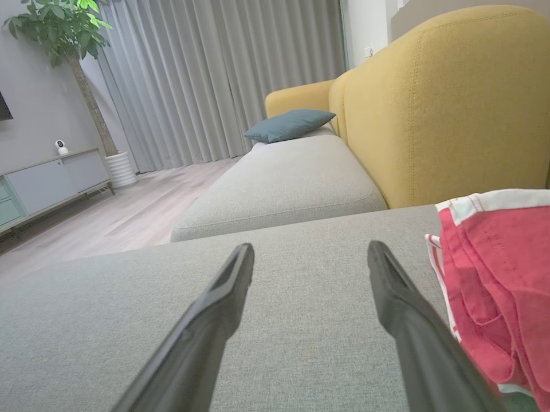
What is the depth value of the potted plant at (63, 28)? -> 2.963 m
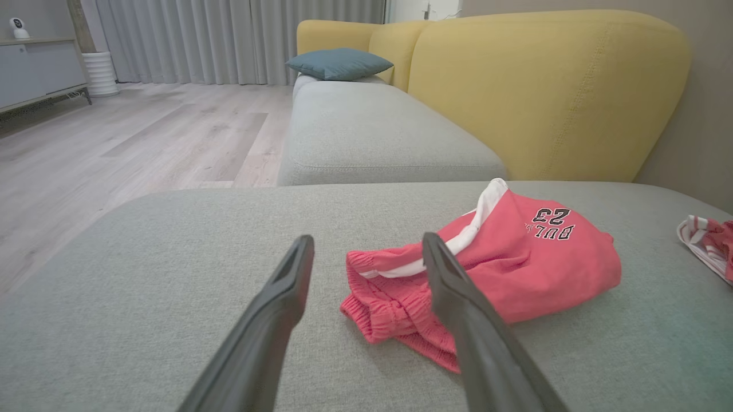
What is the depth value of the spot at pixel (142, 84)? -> 2.979 m
